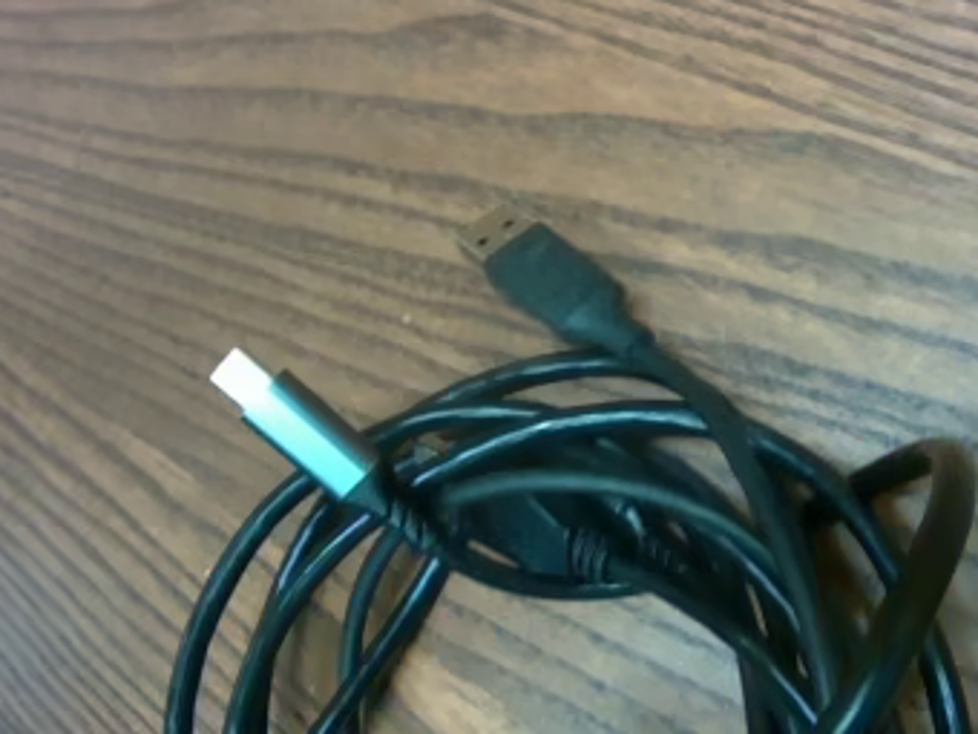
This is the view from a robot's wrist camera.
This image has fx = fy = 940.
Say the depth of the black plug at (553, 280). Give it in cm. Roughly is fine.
I'd say 18 centimeters.
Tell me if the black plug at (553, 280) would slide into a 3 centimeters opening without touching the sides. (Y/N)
Y
